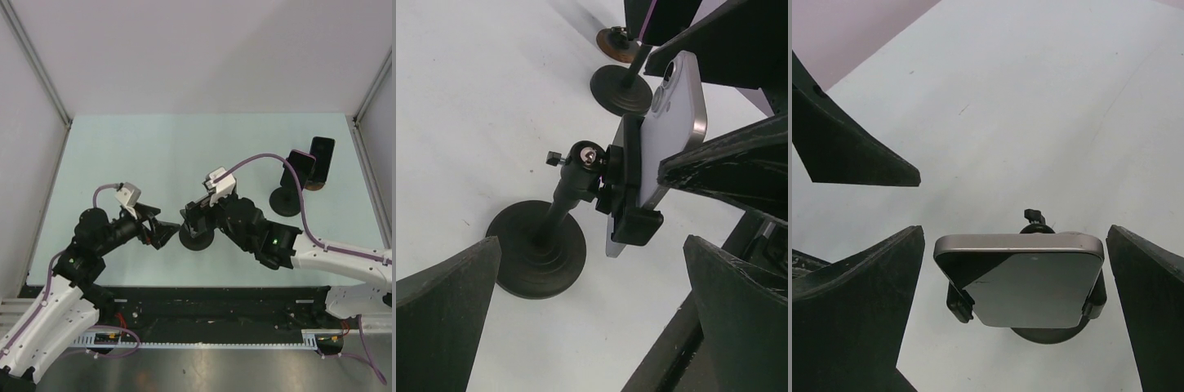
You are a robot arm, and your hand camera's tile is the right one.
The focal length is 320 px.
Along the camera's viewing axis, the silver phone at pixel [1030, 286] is 0.156 metres out.
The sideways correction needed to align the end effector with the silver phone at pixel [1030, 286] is 0.008 metres right.
